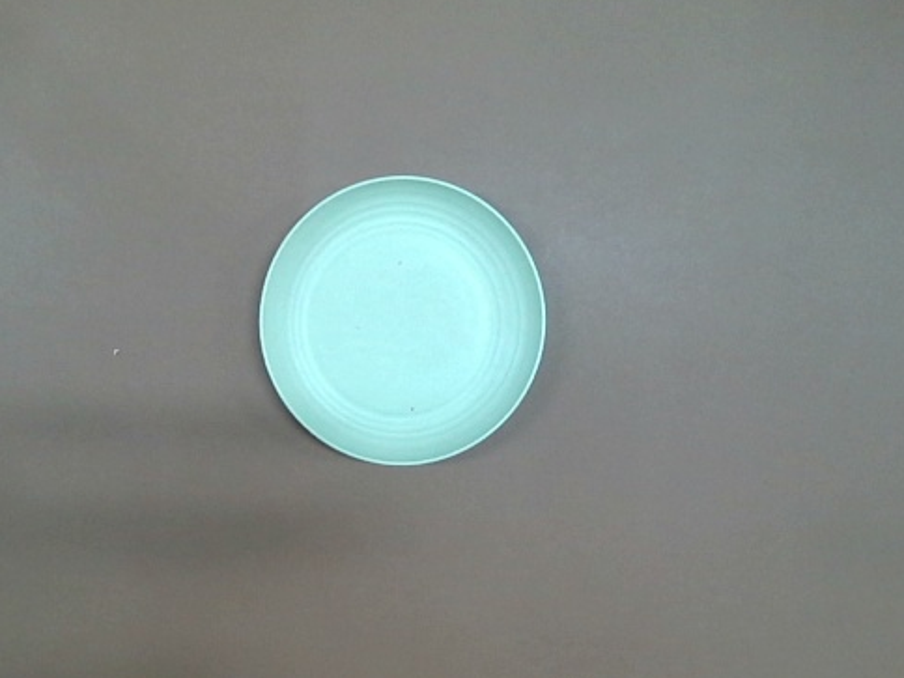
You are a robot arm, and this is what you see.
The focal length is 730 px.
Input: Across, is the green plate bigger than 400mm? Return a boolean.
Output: False
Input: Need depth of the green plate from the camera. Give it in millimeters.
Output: ~587mm.
